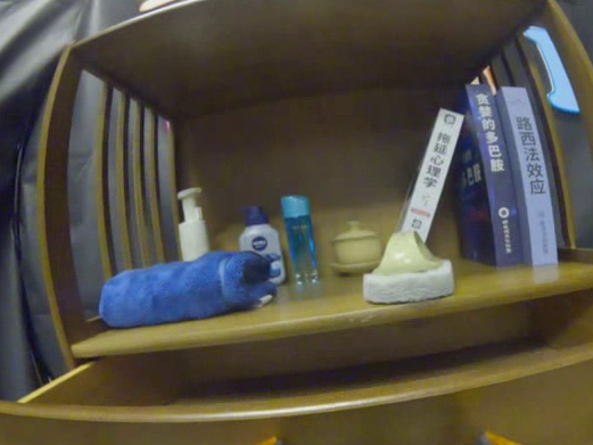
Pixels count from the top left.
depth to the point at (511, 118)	376 mm
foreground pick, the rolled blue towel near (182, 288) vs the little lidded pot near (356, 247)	the rolled blue towel
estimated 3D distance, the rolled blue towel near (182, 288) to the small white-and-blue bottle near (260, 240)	236 mm
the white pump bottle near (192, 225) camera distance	556 mm
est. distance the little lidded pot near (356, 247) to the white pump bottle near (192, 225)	247 mm
